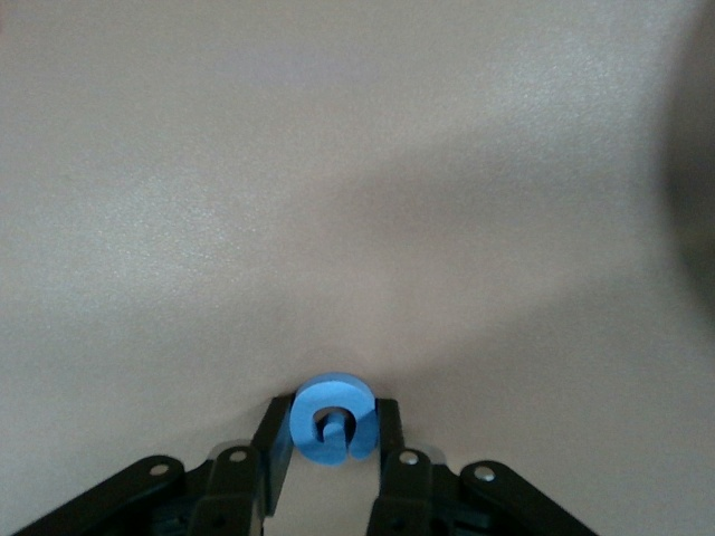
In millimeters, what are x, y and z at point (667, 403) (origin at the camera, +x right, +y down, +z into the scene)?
(110, 47, 153)

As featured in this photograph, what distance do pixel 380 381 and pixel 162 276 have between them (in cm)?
8.6

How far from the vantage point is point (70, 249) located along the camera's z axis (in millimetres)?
152

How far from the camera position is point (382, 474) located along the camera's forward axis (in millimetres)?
115

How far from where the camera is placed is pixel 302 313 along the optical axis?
6.01 inches

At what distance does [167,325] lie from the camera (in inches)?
6.09

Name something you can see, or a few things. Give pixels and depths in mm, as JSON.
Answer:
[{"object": "blue letter", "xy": [332, 420], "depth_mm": 151}]

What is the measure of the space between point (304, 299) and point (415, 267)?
0.04 m

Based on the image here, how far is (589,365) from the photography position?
0.500ft

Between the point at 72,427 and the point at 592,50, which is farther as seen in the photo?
the point at 72,427

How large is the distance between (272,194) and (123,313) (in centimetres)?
6.9

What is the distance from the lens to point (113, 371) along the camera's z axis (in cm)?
15.8

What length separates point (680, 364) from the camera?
151mm

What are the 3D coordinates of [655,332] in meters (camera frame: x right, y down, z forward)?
(0.103, 0.021, 0.150)

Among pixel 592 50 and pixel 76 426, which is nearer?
pixel 592 50

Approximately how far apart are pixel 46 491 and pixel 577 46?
24.8 centimetres

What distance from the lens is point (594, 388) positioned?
0.503 feet
